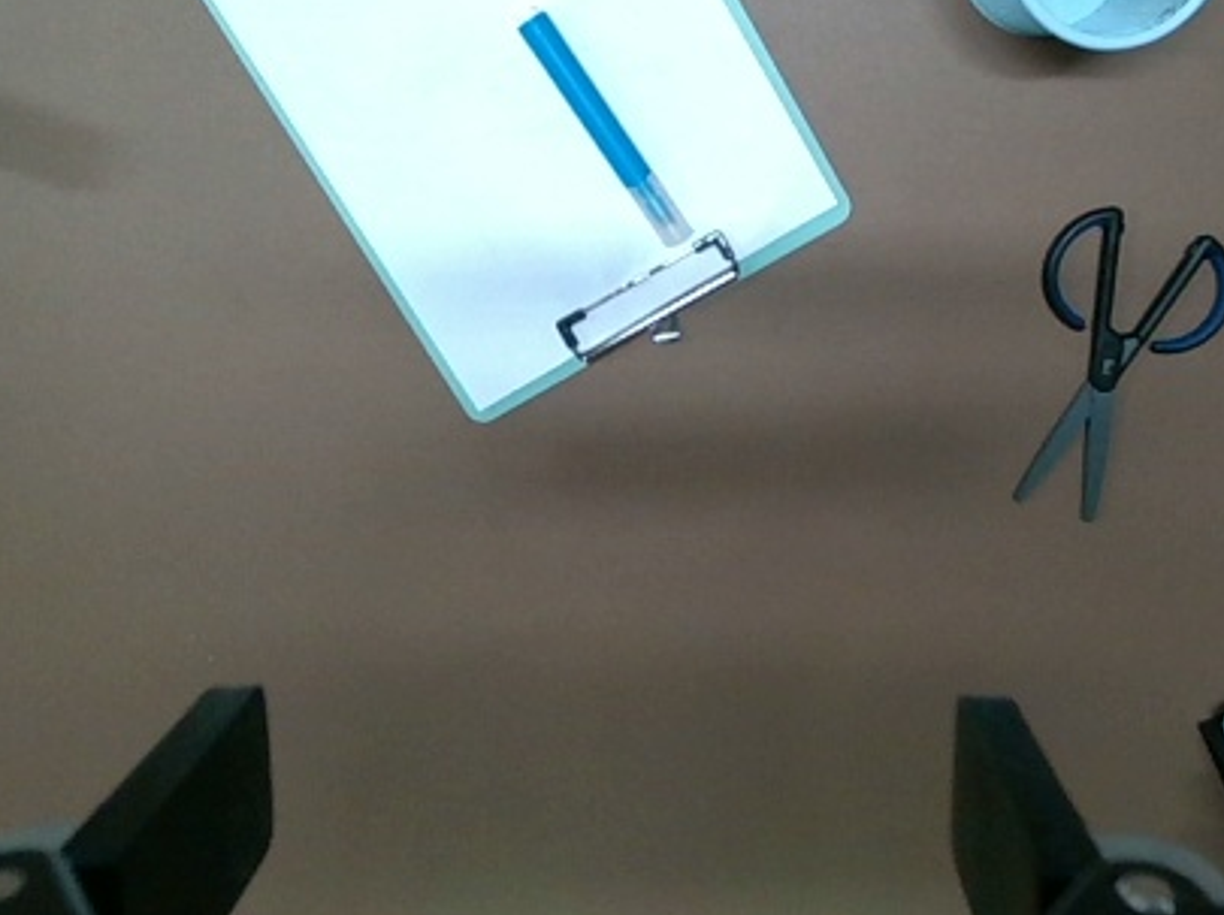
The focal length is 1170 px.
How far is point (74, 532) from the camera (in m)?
0.615
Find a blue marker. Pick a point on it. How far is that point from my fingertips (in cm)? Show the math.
Where the fingertips would meet: pixel (622, 726), depth ≈ 16.4 cm
Blue marker: pixel (542, 31), depth ≈ 54.9 cm
Forward = object depth − fingertip depth = 54.9 − 16.4 = 38.5 cm
Right of the fingertips ≈ -6.3 cm
Down from the fingertips ≈ -18.6 cm
Distance = √(forward² + right² + down²) = √(38.5² + (-6.3)² + (-18.6)²) = 43.2 cm
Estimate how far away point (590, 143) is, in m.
0.574
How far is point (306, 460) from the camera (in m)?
0.608
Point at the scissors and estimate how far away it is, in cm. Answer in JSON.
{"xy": [1110, 348], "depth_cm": 59.4}
